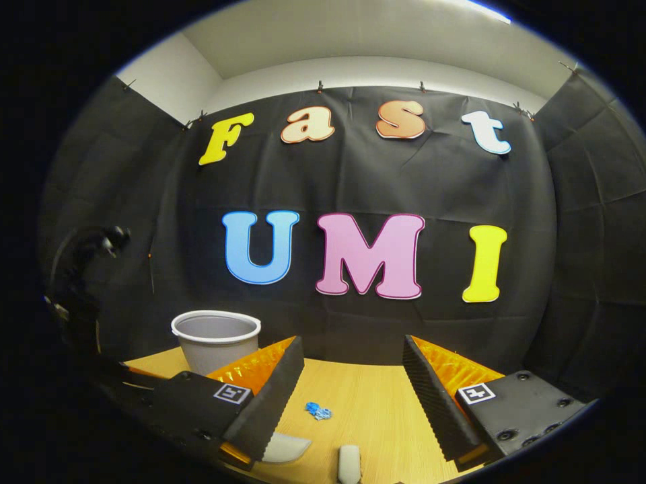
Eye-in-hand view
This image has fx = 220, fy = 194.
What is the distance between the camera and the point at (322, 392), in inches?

about 17.9 in

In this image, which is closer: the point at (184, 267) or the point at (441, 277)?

the point at (441, 277)

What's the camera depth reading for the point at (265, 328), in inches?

about 27.4 in

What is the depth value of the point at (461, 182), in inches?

about 21.3 in

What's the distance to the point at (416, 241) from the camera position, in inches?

about 22.4 in

